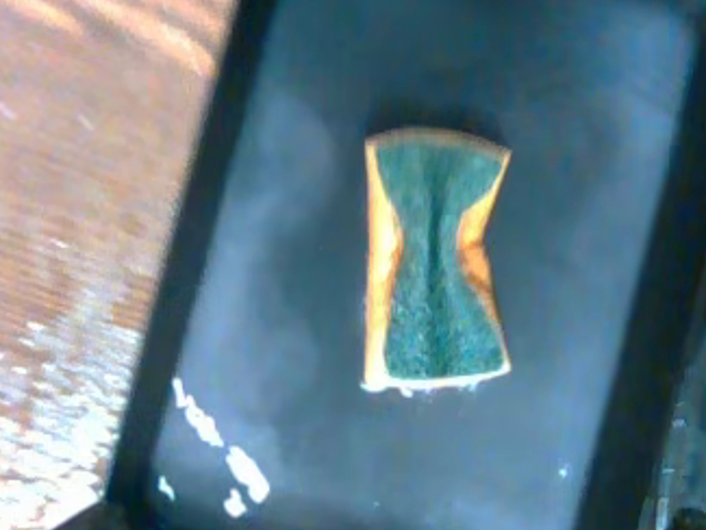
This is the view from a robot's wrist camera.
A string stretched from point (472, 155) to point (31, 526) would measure 21.6 cm.
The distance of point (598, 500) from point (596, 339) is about 6.5 cm.
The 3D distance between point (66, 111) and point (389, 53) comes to 12.6 cm.
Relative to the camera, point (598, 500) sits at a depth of 27.6 cm.
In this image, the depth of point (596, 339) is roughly 28.4 cm.
